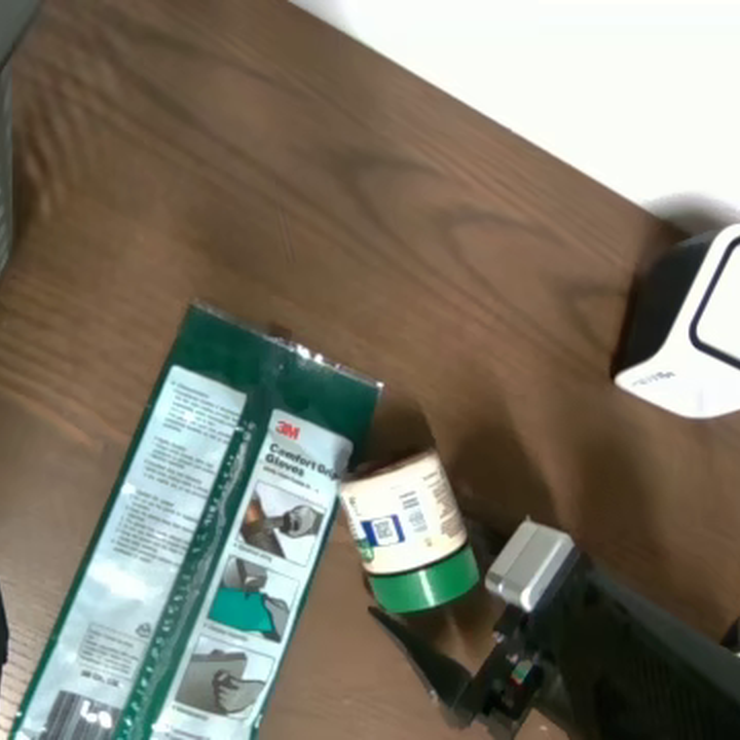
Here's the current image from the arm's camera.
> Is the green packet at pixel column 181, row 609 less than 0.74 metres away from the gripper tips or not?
yes
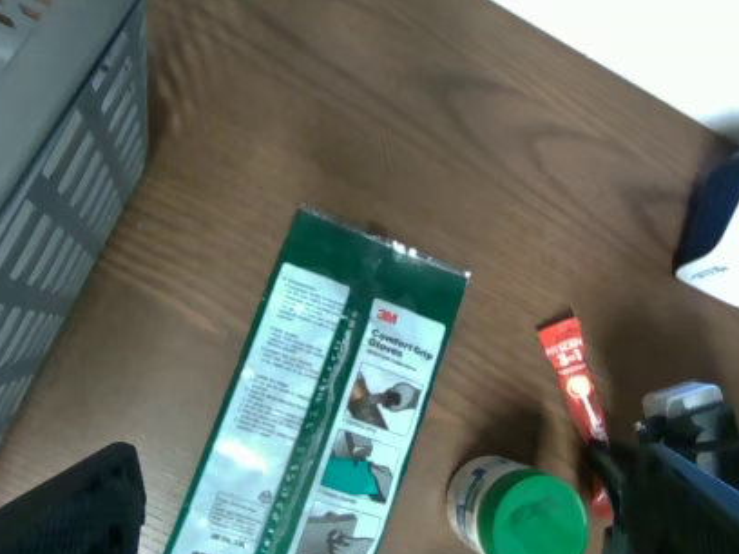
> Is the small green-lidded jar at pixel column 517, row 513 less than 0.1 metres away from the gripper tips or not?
no
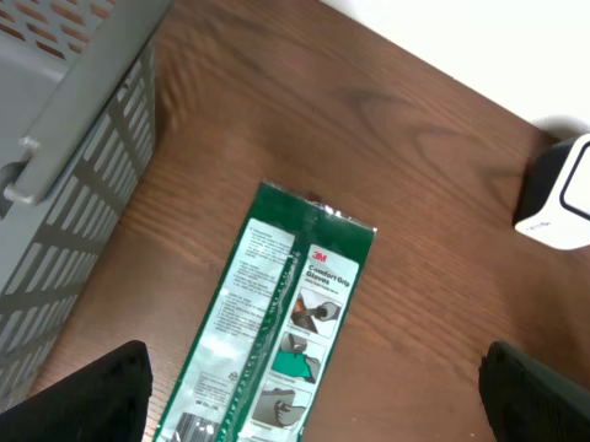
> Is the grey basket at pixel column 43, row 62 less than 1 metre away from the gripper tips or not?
yes
